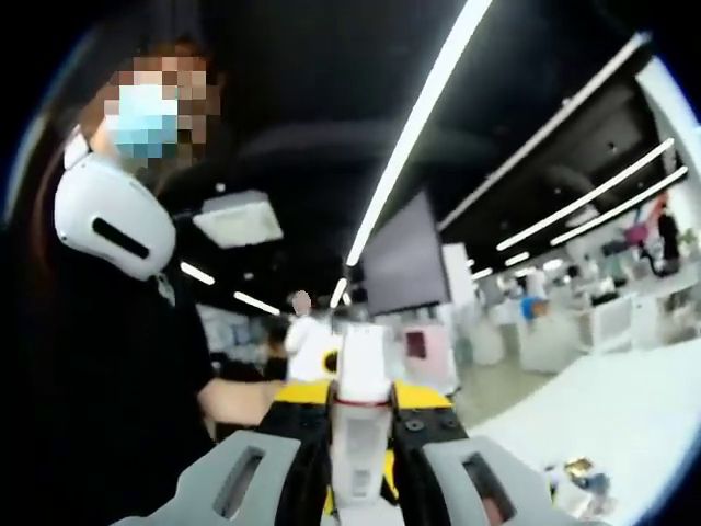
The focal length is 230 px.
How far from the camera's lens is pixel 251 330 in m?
5.303

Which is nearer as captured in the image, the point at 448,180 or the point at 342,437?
the point at 342,437

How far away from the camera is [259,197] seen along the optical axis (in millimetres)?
2207

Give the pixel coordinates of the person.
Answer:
(122, 362)

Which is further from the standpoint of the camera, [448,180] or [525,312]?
[448,180]

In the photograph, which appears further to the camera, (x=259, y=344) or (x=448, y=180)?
(x=259, y=344)

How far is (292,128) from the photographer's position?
1.719 meters

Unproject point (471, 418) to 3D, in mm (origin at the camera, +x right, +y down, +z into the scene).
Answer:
(1060, 1418, 1806)

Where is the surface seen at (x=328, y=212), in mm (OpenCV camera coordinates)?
(-500, -866, 3100)

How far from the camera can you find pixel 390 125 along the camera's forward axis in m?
1.879

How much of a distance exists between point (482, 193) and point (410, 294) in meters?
2.986

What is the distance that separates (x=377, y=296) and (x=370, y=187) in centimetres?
207.9

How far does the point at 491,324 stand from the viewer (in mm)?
3175

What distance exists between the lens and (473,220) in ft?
13.022

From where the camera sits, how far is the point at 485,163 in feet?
8.233

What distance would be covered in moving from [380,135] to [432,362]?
6.801 feet

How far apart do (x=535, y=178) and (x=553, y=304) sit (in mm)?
2029

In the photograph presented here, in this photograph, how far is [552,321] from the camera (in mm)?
1902
